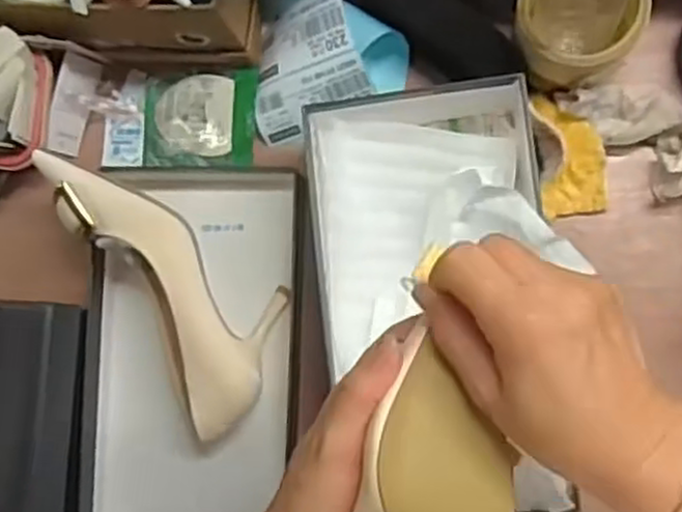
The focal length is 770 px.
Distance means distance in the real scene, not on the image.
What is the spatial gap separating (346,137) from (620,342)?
0.303 metres

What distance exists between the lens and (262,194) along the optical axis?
2.034 feet

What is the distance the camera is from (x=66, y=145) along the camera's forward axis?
652 mm

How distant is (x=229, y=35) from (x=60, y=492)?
360 mm

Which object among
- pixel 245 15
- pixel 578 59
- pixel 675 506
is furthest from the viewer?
pixel 245 15

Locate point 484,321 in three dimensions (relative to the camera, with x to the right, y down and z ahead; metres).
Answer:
(0.058, 0.027, 0.308)

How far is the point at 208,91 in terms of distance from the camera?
634mm

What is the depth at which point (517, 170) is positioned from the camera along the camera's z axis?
1.831 feet

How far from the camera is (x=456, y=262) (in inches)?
12.48

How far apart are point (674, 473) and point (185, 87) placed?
1.585ft

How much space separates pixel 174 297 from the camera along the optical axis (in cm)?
55.0

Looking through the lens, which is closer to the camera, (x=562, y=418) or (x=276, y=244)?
(x=562, y=418)

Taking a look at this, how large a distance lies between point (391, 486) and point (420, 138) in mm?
312

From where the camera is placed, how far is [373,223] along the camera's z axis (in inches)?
22.98

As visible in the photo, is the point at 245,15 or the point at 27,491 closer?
the point at 27,491

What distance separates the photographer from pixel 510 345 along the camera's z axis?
11.95 inches

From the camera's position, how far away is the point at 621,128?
573 mm

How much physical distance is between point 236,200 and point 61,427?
0.710 feet

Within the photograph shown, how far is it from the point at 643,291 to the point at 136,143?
425mm

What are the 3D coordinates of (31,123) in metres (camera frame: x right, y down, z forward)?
(-0.238, -0.102, 0.606)

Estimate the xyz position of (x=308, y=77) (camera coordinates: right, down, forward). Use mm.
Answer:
(-24, -137, 595)

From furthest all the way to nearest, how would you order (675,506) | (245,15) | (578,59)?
(245,15) > (578,59) > (675,506)

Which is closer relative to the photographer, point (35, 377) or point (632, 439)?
point (632, 439)
